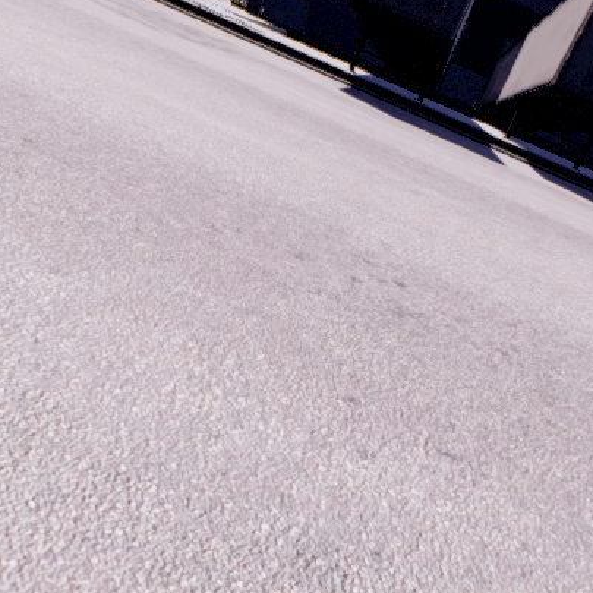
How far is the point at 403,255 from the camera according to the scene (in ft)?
9.11

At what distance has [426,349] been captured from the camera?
1.94 metres

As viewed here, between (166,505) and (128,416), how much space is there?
0.26m

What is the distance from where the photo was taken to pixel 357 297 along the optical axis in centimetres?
212

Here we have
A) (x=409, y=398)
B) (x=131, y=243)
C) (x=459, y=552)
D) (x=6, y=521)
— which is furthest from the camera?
(x=131, y=243)

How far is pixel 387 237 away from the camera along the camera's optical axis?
2944mm

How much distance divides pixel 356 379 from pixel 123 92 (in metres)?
3.19

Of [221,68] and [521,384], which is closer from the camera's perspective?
[521,384]

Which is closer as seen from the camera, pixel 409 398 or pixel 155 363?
pixel 155 363

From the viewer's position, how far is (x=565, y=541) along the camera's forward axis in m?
1.30

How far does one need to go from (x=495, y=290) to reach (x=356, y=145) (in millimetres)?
3027

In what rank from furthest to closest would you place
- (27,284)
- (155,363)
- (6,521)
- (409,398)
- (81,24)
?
(81,24) > (409,398) > (27,284) > (155,363) > (6,521)

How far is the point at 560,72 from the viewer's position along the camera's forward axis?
30.6 feet

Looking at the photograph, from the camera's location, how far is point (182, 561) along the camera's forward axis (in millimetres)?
964

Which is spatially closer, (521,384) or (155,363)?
(155,363)

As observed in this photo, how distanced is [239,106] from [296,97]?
2300 millimetres

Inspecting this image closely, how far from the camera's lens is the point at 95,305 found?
59.6 inches

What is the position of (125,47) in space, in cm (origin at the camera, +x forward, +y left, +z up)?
(532, 189, 280)

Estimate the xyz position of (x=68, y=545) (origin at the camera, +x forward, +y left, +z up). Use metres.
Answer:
(0.93, 0.41, -0.45)

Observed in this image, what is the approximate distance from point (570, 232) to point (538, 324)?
359cm

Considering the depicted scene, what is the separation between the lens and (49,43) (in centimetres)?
422

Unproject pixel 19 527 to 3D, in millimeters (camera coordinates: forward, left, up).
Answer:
(934, 496, -418)

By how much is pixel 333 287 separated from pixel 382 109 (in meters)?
9.07
